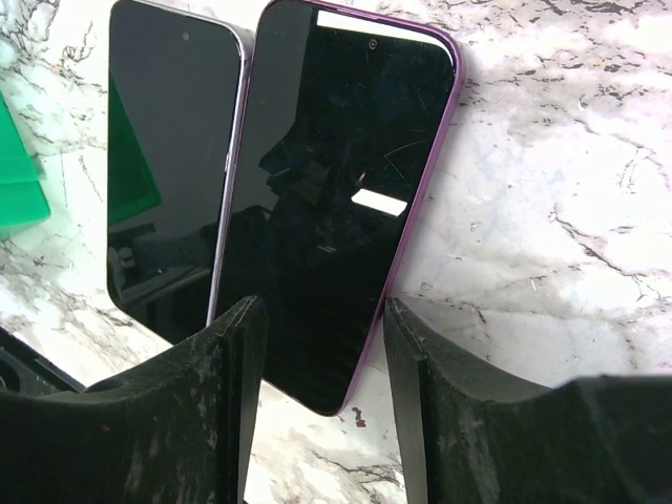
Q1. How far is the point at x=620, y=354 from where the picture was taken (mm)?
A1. 122 mm, roughly.

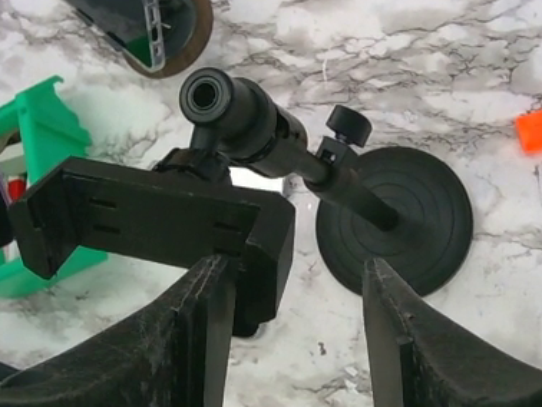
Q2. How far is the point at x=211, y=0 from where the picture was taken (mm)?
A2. 508 mm, roughly.

